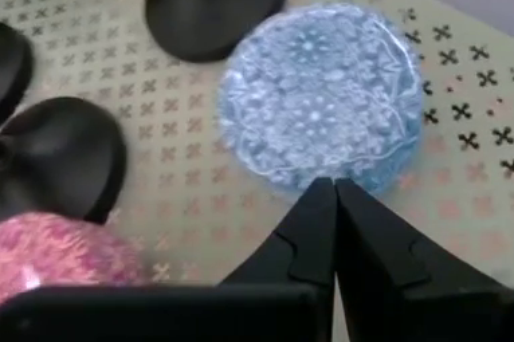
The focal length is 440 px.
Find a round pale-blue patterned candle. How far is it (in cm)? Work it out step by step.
Location: (320, 116)
Opposite edges: (219, 92), (422, 102)
Size in the image = √((422 - 219)² + (102 - 92)²) = 203 px
Physical size ≈ 6.4 cm
Depth = focal length × physical size / size in the image = 440 × 6.4 / 203 = 13.9 cm
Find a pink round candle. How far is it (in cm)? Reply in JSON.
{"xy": [44, 274], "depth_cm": 11.9}
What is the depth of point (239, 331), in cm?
3.3
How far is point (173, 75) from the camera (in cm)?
18.8
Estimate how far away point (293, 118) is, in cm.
13.5
